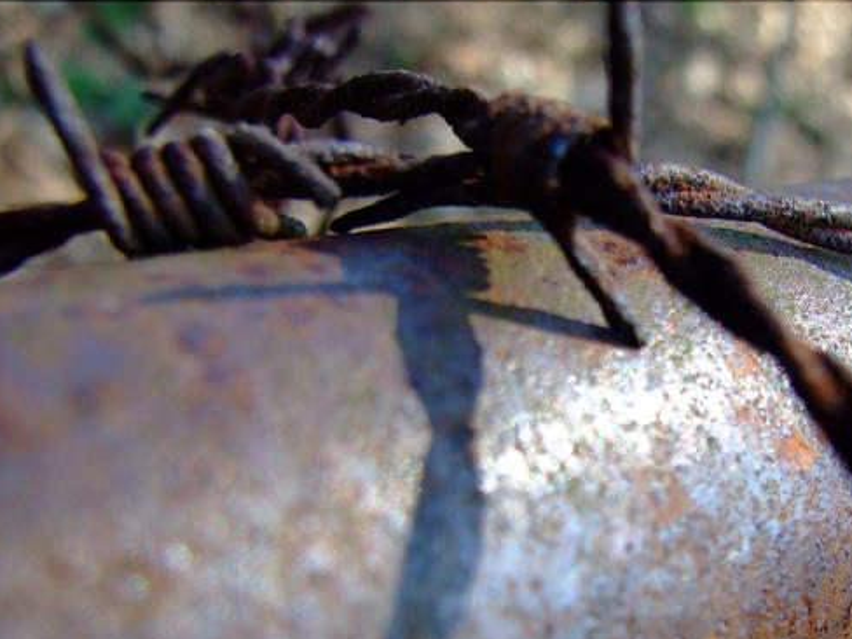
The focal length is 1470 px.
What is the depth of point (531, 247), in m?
0.150
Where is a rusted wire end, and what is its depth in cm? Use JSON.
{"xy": [264, 67], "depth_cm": 19.1}
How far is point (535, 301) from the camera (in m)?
0.144
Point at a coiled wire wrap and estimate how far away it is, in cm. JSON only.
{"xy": [177, 180], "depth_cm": 14.9}
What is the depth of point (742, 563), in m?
0.144
